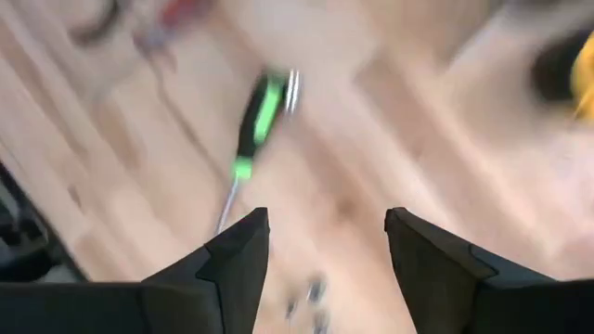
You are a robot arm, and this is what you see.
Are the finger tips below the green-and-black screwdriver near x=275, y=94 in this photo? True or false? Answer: true
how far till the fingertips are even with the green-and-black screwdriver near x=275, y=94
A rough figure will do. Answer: roughly 20 cm
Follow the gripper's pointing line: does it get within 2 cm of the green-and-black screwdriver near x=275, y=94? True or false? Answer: false
